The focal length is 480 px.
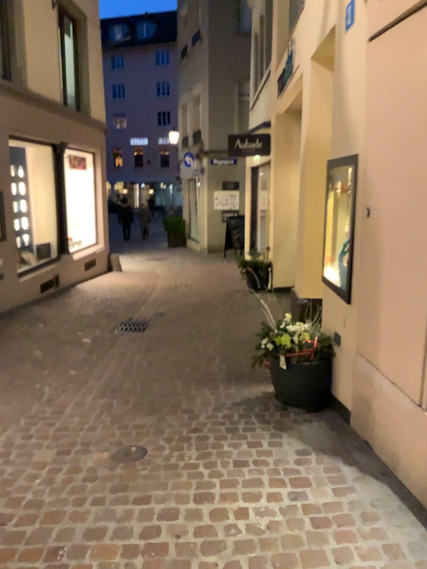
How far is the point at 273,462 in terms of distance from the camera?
2.56 m

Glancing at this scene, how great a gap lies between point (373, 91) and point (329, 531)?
212 centimetres

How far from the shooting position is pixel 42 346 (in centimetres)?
488

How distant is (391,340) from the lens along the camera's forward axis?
238 centimetres

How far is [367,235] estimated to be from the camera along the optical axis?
2.67m

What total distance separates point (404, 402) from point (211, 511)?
103 cm

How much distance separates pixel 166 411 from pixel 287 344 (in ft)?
3.12

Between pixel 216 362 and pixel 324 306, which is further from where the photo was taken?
pixel 216 362

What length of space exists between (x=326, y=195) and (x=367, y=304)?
110cm

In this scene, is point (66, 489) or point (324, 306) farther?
point (324, 306)

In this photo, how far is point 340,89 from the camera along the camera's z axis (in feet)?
10.5

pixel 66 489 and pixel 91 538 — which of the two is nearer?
pixel 91 538

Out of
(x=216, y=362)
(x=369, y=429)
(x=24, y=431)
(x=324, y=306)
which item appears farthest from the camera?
(x=216, y=362)

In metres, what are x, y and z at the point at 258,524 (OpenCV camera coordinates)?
(0.19, 1.06, 2.04)

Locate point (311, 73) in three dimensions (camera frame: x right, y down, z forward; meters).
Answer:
(0.73, -1.51, 3.51)

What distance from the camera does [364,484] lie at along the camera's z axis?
7.51 feet

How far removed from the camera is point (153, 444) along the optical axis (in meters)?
2.81

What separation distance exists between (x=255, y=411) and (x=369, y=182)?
1.68 m

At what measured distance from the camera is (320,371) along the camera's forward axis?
3.23m

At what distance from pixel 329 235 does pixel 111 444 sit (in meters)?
2.11

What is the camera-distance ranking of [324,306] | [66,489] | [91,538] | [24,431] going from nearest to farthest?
[91,538] → [66,489] → [24,431] → [324,306]

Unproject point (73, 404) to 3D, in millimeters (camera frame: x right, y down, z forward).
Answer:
(-1003, 911, 3438)

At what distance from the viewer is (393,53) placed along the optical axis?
2256 mm
